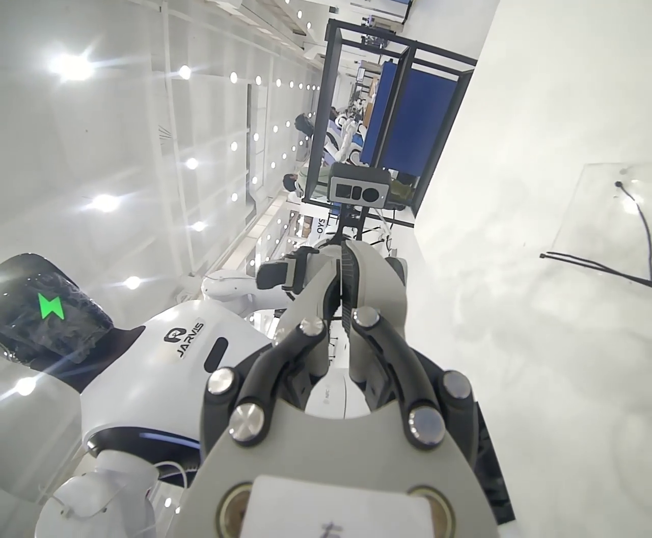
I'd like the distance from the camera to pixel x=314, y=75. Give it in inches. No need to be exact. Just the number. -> 247
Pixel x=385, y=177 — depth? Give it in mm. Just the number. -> 251
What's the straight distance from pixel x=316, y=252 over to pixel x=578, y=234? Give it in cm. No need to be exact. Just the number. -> 26
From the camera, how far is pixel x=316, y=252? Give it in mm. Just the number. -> 261
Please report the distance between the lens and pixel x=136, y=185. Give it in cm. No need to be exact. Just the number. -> 331
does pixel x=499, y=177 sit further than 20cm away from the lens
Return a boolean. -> True
